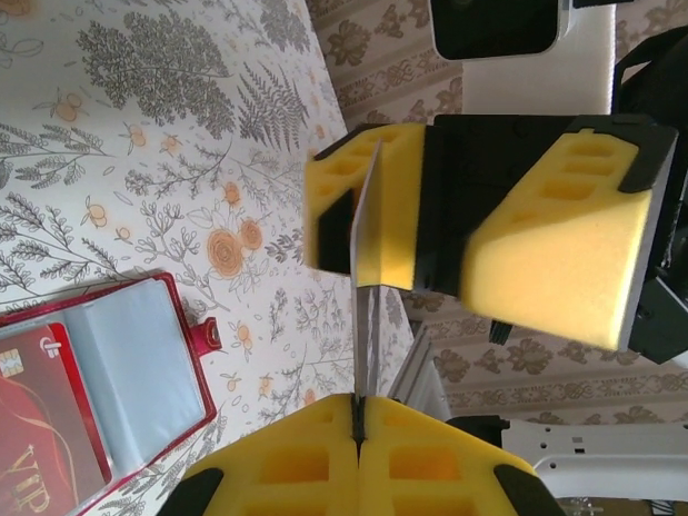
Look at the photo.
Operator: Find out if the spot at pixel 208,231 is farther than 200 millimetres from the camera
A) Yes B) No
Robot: A
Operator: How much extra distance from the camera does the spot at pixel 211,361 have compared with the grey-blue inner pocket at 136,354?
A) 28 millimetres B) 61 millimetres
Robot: B
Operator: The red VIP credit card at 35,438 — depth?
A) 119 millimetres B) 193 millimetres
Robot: B
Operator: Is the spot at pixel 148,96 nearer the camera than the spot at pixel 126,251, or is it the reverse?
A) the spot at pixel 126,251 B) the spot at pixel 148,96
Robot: A
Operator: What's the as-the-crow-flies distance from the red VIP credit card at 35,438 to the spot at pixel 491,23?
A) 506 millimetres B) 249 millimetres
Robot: B
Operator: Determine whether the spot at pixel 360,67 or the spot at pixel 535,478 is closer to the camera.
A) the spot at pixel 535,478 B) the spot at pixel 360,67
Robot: A
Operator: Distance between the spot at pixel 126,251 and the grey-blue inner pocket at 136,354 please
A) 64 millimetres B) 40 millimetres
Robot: A
